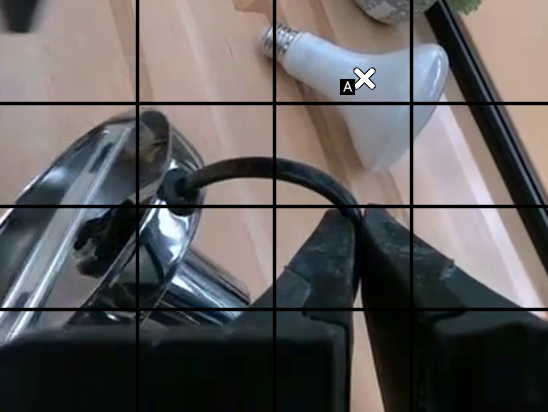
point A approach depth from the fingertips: 19.7cm
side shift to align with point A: right 2.1cm
